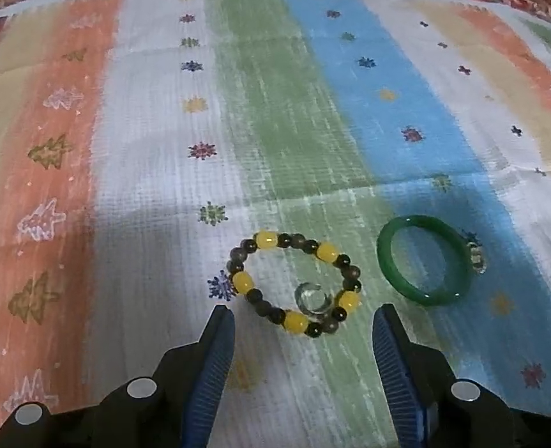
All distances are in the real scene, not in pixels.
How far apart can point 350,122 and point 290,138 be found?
62mm

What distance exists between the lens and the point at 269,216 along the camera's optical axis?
0.28m

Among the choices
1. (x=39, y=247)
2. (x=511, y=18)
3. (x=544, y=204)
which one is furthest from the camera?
(x=511, y=18)

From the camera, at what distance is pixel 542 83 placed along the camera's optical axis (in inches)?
18.05

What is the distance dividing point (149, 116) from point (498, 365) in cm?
33.8

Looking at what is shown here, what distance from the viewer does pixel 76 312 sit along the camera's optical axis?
0.22m

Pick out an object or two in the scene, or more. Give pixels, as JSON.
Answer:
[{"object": "beaded bracelet", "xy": [296, 283]}]

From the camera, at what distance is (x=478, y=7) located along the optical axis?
591mm

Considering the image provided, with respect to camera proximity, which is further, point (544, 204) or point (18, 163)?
point (544, 204)

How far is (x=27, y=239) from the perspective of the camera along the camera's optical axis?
243 millimetres

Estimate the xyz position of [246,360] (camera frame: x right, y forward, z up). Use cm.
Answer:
(-1.8, 21.7, -7.8)

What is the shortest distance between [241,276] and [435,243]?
0.15 m

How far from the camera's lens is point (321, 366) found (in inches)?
8.65

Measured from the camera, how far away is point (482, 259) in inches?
10.84

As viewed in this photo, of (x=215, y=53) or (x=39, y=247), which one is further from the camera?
(x=215, y=53)

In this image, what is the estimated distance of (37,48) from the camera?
0.38 metres

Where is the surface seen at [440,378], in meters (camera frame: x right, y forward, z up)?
(0.038, 0.081, -0.036)

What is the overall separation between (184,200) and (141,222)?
35mm
